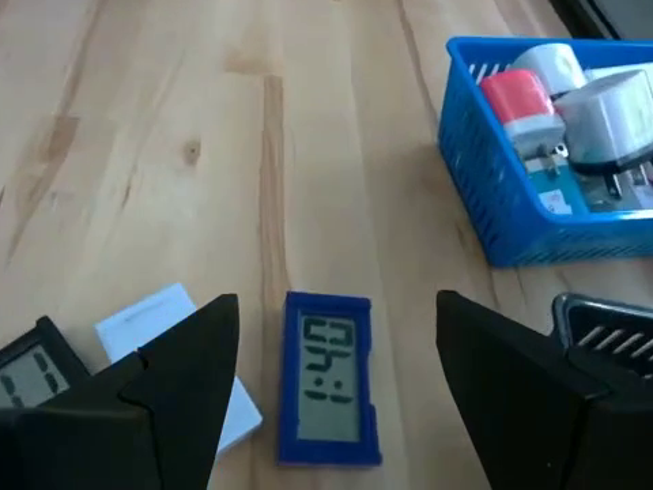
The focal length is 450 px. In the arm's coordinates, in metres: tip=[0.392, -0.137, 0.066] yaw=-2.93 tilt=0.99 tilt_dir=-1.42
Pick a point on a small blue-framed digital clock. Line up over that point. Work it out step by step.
Small blue-framed digital clock: pixel (328, 377)
Going straight down, the gripper lands at: (317, 396)
Gap right in the picture ≈ 0.004 m
Gap up in the picture ≈ 0.006 m
Picture right, in the arm's axes = (cos(yaw), sin(yaw)) = (cos(-2.93), sin(-2.93)) = (-0.978, -0.210)
Picture up, in the arm's axes = (-sin(yaw), cos(yaw)) = (0.210, -0.978)
Move = gap right · picture right + gap up · picture up = 0.004 · (-0.978, -0.210) + 0.006 · (0.210, -0.978) = (-0.003, -0.007) m
Goal = tip + move = (0.392, -0.137) + (-0.003, -0.007) = (0.389, -0.144) m
Length of the move = √((-0.003)² + (-0.007)²) = 0.008 m
Lined up already (within 0.02 m)? 0.008 < 0.02, so yes
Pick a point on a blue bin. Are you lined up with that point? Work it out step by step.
Blue bin: pixel (580, 150)
Going straight down, the gripper lands at: (317, 396)
Gap right in the picture ≈ 0.108 m
Gap up in the picture ≈ 0.092 m
Picture right, in the arm's axes = (cos(yaw), sin(yaw)) = (cos(-2.93), sin(-2.93)) = (-0.978, -0.210)
Picture up, in the arm's axes = (-sin(yaw), cos(yaw)) = (0.210, -0.978)
Move = gap right · picture right + gap up · picture up = 0.108 · (-0.978, -0.210) + 0.092 · (0.210, -0.978) = (-0.086, -0.113) m
Goal = tip + move = (0.392, -0.137) + (-0.086, -0.113) = (0.306, -0.250) m
Length of the move = √((-0.086)² + (-0.113)²) = 0.142 m
Lined up (within 0.02 m)? 0.142 ≥ 0.02, so no
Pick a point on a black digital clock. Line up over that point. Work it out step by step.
Black digital clock: pixel (15, 374)
Going straight down, the gripper lands at: (317, 396)
Gap right in the picture ≈ -0.105 m
Gap up in the picture ≈ 0.002 m
Picture right, in the arm's axes = (cos(yaw), sin(yaw)) = (cos(-2.93), sin(-2.93)) = (-0.978, -0.210)
Picture up, in the arm's axes = (-sin(yaw), cos(yaw)) = (0.210, -0.978)
Move = gap right · picture right + gap up · picture up = -0.105 · (-0.978, -0.210) + 0.002 · (0.210, -0.978) = (0.103, 0.020) m
Goal = tip + move = (0.392, -0.137) + (0.103, 0.020) = (0.495, -0.117) m
Length of the move = √(0.103² + 0.020²) = 0.105 m
Lined up already (within 0.02 m)? 0.105 ≥ 0.02, so no
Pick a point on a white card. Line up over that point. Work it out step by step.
White card: pixel (146, 321)
Going straight down, the gripper lands at: (317, 396)
Gap right in the picture ≈ -0.064 m
Gap up in the picture ≈ 0.022 m
Picture right, in the arm's axes = (cos(yaw), sin(yaw)) = (cos(-2.93), sin(-2.93)) = (-0.978, -0.210)
Picture up, in the arm's axes = (-sin(yaw), cos(yaw)) = (0.210, -0.978)
Move = gap right · picture right + gap up · picture up = -0.064 · (-0.978, -0.210) + 0.022 · (0.210, -0.978) = (0.067, -0.008) m
Goal = tip + move = (0.392, -0.137) + (0.067, -0.008) = (0.459, -0.145) m
Length of the move = √(0.067² + (-0.008)²) = 0.067 m
Lined up already (within 0.02 m)? 0.067 ≥ 0.02, so no
